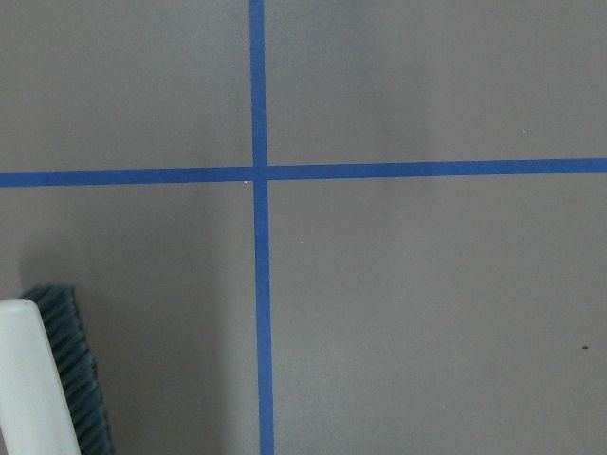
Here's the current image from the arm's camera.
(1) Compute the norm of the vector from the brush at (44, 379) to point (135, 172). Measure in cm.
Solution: 13.9 cm
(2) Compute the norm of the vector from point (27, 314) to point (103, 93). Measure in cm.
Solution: 15.1 cm
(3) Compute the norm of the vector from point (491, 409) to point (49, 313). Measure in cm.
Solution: 31.1 cm
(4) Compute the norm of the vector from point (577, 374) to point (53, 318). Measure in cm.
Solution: 36.6 cm
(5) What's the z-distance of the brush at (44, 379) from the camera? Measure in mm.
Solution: 250 mm
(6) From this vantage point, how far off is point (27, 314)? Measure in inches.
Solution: 9.7 in
